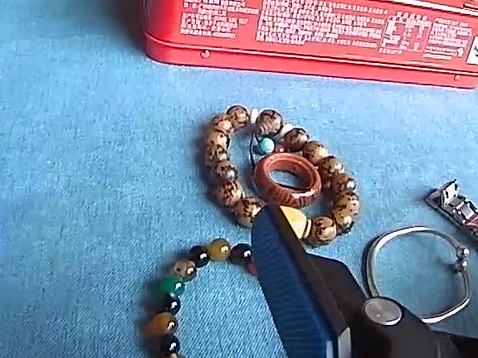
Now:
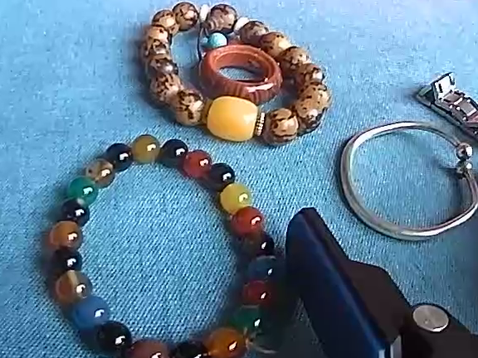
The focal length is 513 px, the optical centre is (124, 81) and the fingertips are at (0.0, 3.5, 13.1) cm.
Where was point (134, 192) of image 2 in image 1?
[210, 286]
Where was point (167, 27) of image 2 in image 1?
[225, 132]
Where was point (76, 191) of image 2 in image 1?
[169, 287]
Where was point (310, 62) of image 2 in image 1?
[345, 172]
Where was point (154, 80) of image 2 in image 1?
[220, 186]
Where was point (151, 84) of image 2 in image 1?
[216, 188]
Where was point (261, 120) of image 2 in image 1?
[308, 226]
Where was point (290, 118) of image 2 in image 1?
[331, 226]
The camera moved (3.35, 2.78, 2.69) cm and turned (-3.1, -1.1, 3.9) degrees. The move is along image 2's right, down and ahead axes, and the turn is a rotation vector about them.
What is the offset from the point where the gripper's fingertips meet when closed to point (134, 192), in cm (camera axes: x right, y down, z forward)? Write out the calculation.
In image 1: (210, 286)
Lens distortion: too large to triangulate
Estimated depth ≈ 13.6 cm
Right of the camera = (x − centre x) × depth ÷ focal length = (134 − 124) × 13.6 ÷ 513 = 0.3 cm
Down from the camera = (y − centre y) × depth ÷ focal length = (192 − 81) × 13.6 ÷ 513 = 2.9 cm
Offset = (right, down, depth) − fingertips = (0.3, 2.9, 13.6) − (0.0, 3.5, 13.1) = (0.3, -0.6, 0.5) cm
Between the fingers? maybe
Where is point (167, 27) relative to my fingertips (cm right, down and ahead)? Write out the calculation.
In image 1: (225, 132)
Lens distortion: small
Without the rotation = (225, 132) rotated by (3.1, 1.1, -3.9) degrees = (237, 97)
Disparity in x = 237 − 167 = 70 px
Pixels from centre = 237 − 124 = 113 px
Depth = (focal length × move right − pixels from centre × move ahead) ÷ disparity = (513 × 3.35 − 113 × 2.69) ÷ 70 = (1718.55 − 303.97) ÷ 70 = 1414.58 ÷ 70 = 20.2 cm
Right of the camera = (x − centre x) × depth ÷ focal length = (167 − 124) × 20.2 ÷ 513 = 1.7 cm
Down from the camera = (y − centre y) × depth ÷ focal length = (27 − 81) × 20.2 ÷ 513 = -2.1 cm
Offset = (right, down, depth) − fingertips = (1.7, -2.1, 20.2) − (0.0, 3.5, 13.1) = (1.7, -5.6, 7.1) cm
Between the fingers? no
